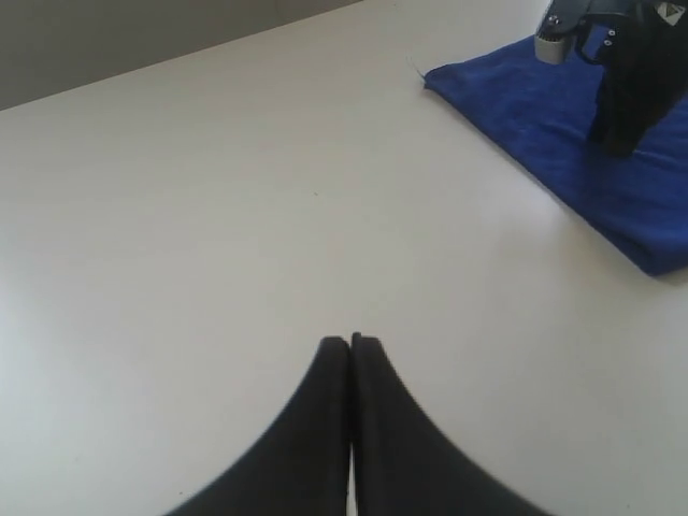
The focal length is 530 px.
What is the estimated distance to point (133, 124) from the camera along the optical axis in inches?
24.75

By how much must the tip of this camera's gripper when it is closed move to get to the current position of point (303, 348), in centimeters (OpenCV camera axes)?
(-3.0, 5.1, 26.4)

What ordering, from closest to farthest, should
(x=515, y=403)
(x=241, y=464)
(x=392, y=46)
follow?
(x=241, y=464)
(x=515, y=403)
(x=392, y=46)

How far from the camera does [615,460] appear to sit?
0.31 meters

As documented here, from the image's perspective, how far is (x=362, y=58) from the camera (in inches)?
26.09

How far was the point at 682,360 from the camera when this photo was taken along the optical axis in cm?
34.2

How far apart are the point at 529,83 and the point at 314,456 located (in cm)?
55.1

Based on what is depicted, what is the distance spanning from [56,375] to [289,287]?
0.18 m

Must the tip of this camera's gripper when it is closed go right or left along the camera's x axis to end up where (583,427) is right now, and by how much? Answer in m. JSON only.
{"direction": "right", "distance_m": 0.143}

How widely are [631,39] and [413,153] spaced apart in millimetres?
210

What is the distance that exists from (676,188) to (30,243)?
0.57 metres

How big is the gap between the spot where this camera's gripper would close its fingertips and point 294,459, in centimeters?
4.9

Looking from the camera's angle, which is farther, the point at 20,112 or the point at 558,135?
the point at 20,112

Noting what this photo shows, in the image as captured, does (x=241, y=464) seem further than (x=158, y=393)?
No

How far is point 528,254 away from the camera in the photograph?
0.42 metres

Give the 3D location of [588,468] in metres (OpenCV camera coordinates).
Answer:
(0.141, 0.133, 0.305)

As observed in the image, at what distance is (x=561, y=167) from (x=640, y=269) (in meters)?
0.11

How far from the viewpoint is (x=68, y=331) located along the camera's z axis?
0.42 m

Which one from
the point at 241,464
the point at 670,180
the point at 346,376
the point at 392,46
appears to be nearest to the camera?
the point at 241,464

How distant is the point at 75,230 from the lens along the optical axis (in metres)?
0.51

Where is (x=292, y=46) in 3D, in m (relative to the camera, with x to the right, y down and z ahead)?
(-0.066, -0.250, 0.707)

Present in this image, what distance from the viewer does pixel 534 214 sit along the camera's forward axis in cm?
44.6

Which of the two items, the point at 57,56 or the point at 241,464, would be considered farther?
the point at 57,56

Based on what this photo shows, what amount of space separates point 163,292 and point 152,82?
368 millimetres

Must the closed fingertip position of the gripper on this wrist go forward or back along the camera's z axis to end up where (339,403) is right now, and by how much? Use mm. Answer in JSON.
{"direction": "back", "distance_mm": 32}

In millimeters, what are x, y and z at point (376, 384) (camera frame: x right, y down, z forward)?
(6, 26, 93)

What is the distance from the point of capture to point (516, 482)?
304mm
